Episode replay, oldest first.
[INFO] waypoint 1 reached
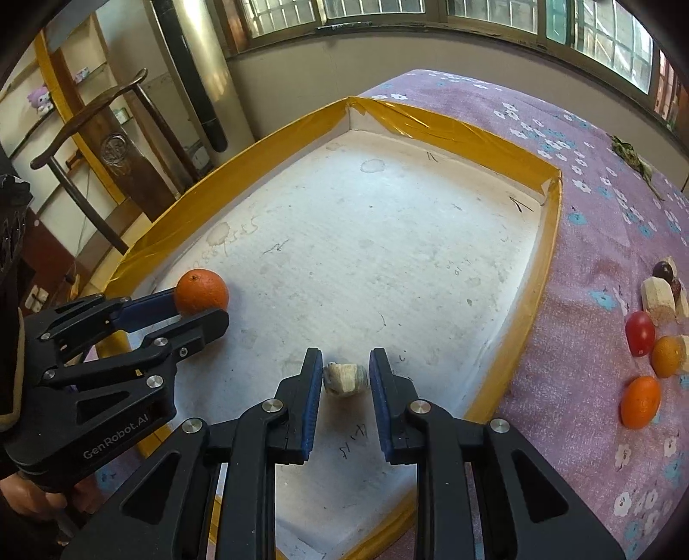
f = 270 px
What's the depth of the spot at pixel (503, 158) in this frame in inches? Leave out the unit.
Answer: 7.1
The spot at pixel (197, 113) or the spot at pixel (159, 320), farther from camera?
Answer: spot at pixel (197, 113)
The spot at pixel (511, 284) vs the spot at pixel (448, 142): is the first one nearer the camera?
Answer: Yes.
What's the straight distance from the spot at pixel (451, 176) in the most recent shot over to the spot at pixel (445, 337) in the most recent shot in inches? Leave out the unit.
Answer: 5.8
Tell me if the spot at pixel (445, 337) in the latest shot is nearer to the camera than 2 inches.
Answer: No.
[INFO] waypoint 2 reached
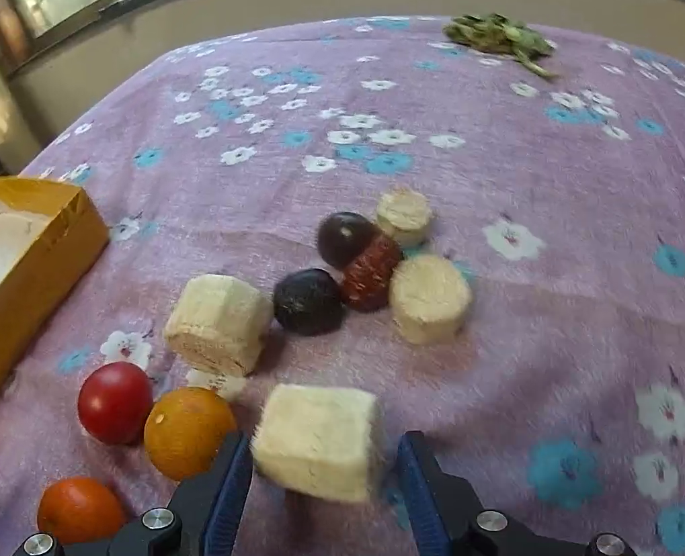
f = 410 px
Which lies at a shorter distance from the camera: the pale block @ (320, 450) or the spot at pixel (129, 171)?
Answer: pale block @ (320, 450)
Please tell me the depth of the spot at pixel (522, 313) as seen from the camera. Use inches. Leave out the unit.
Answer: 5.8
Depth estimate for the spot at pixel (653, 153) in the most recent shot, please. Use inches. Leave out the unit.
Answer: 8.3
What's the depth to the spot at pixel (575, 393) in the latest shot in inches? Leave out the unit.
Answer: 4.9
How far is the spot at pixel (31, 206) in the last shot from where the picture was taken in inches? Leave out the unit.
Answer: 10.5
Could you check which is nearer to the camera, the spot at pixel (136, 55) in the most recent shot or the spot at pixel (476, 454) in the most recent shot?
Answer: spot at pixel (476, 454) in the most recent shot
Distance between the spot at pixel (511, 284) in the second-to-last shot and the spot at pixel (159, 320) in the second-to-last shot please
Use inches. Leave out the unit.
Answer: 8.9
